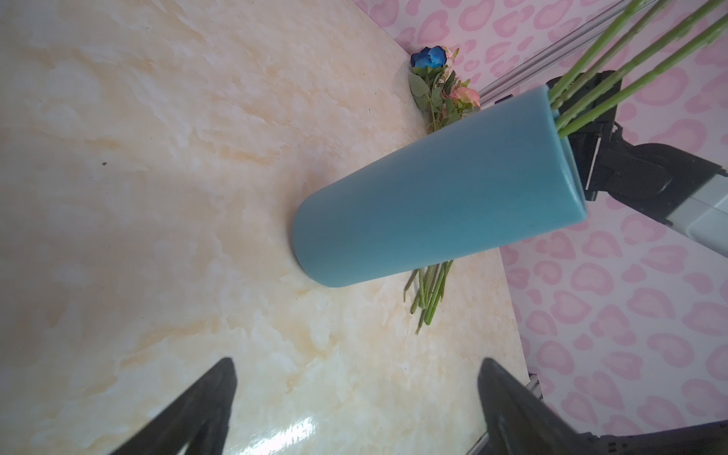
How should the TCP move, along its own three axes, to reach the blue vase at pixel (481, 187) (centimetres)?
Right 6.9 centimetres / up 4.5 centimetres / forward 6.8 centimetres.
